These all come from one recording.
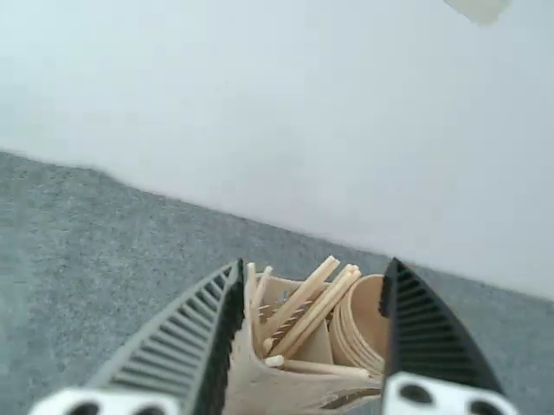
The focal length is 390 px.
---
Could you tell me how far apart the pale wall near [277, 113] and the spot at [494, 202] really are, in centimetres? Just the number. 32.0
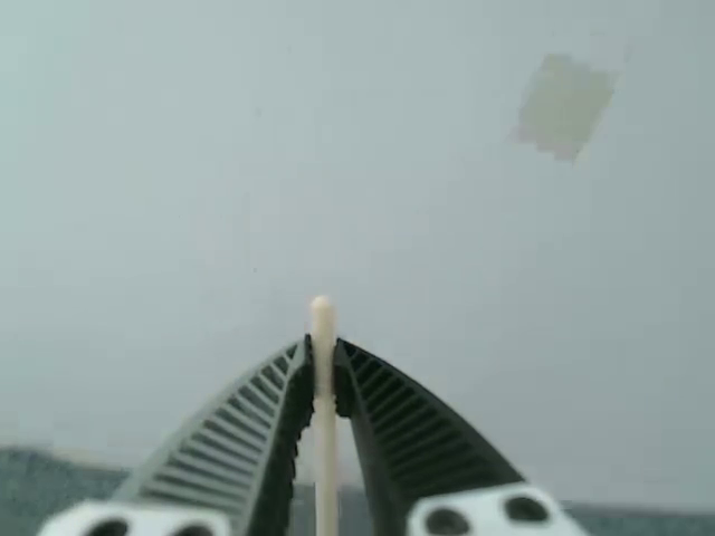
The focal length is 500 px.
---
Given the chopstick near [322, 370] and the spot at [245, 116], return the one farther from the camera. spot at [245, 116]
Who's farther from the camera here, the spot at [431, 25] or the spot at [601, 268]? spot at [601, 268]
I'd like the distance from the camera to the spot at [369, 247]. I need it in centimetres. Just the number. 34.7
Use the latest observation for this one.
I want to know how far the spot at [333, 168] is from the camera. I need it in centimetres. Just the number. 31.8
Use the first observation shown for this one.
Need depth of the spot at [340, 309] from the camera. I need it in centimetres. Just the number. 28.9
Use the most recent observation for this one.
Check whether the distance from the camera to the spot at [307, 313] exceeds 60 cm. No.
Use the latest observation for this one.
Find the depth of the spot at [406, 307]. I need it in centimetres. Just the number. 37.4
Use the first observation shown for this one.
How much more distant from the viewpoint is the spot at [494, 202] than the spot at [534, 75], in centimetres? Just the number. 13.0
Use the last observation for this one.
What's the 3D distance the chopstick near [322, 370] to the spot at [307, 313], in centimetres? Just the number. 23.8
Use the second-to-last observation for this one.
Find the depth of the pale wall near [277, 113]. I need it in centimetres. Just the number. 42.6
